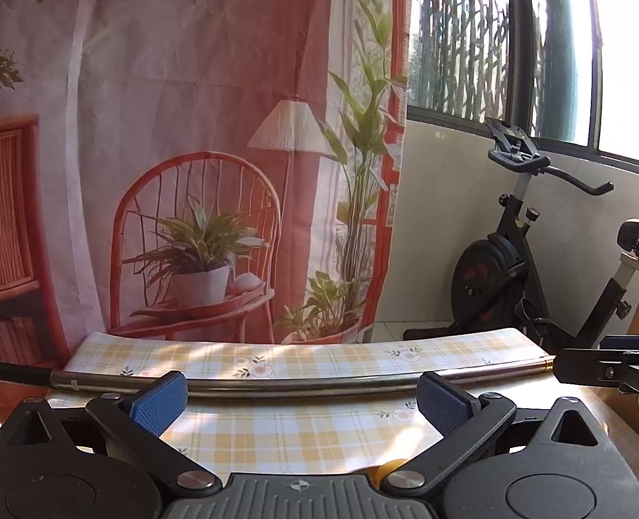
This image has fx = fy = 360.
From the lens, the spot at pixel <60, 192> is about 48.1 cm away.
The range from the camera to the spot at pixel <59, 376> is 39.8 cm.
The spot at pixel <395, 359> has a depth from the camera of 60.4 cm.
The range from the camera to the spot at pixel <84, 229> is 53.5 cm.
